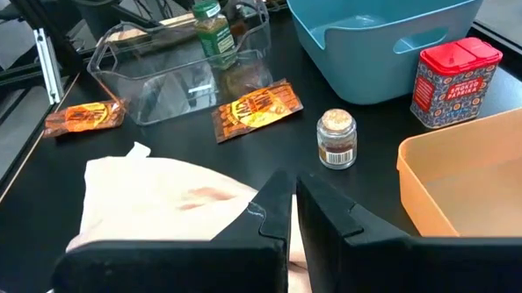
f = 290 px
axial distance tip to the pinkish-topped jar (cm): 16.6
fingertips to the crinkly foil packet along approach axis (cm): 28.7
